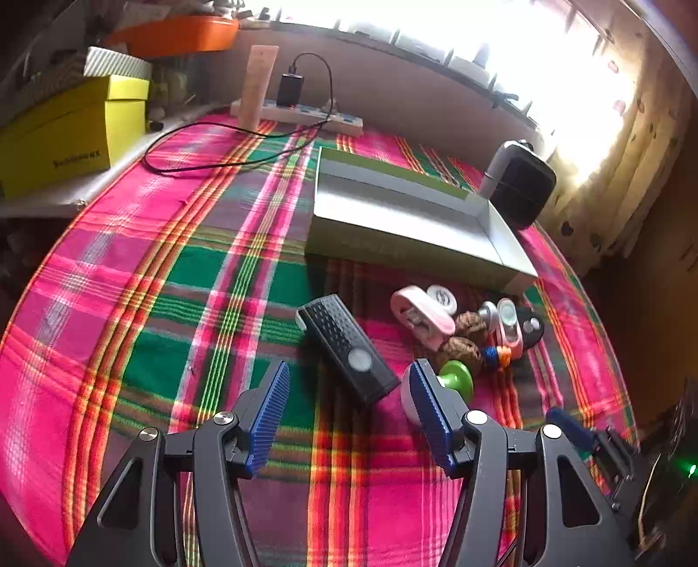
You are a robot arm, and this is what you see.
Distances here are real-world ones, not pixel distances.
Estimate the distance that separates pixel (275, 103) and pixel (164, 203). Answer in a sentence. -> Pixel (275, 103) and pixel (164, 203) are 35.5 centimetres apart.
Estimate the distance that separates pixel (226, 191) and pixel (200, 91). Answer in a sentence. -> Pixel (226, 191) and pixel (200, 91) are 42.2 centimetres apart.
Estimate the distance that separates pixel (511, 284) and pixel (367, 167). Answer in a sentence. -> Pixel (511, 284) and pixel (367, 167) are 20.6 centimetres apart.
